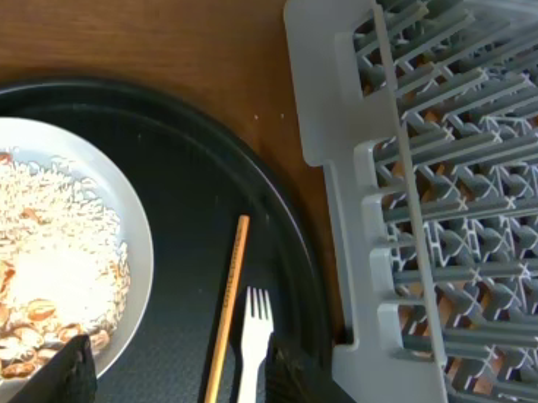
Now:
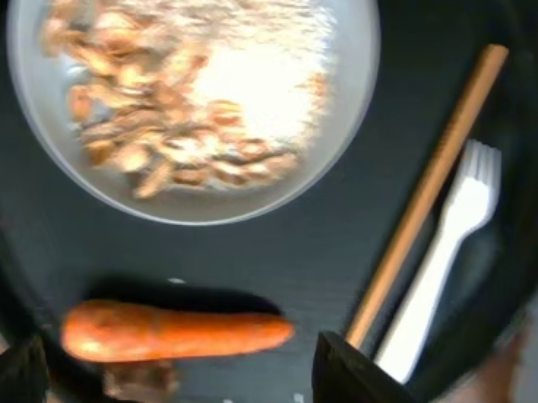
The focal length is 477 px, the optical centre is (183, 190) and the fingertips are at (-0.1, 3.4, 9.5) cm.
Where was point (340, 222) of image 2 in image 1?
[159, 378]
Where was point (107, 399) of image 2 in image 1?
out of view
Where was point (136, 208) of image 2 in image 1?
out of view
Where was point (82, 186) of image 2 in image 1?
out of view
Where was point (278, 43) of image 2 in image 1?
[75, 245]
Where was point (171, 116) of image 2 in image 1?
out of view
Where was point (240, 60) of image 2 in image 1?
[45, 265]
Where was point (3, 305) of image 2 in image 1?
out of view
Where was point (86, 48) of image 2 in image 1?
out of view
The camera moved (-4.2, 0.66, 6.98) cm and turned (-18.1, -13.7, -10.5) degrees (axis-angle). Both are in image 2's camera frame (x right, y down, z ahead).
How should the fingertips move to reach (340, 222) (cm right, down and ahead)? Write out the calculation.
Match in image 1: (159, 378)
Lens distortion: small
With the camera's turn undone = (159, 378) rotated by (18.1, 13.7, 10.5) degrees = (253, 223)
Disparity in x = 253 - 340 = -87 px
Pixels from centre = 253 - 183 = 70 px
Depth = (focal length · move right - pixels from centre · move ahead) / disparity = (477 · (-4.2) - 70 · 6.98) / (-87) = (-2003.4 - 488.6) / (-87) = -2492 / (-87) = 28.6 cm
Right of the camera = (x - centre x) · depth / focal length = (340 - 183) · 28.6 / 477 = 9.4 cm
Down from the camera = (y - centre y) · depth / focal length = (222 - 190) · 28.6 / 477 = 1.9 cm
Offset = (right, down, depth) - fingertips = (9.4, 1.9, 28.6) - (-0.1, 3.4, 9.5) = (9.5, -1.5, 19.1) cm
If I closed now, would that point be between the fingertips? no
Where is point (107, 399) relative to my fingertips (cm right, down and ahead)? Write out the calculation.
Match in image 1: out of view, so can't triangulate
Depth ≈ 27.3 cm
Right of the camera = (x - centre x) · depth / focal length = (107 - 183) · 27.3 / 477 = -4.3 cm
Down from the camera = (y - centre y) · depth / focal length = (399 - 190) · 27.3 / 477 = 12.0 cm
Offset = (right, down, depth) - fingertips = (-4.3, 12.0, 27.3) - (-0.1, 3.4, 9.5) = (-4.2, 8.6, 17.8) cm
If I closed now, would that point be between the fingertips? no
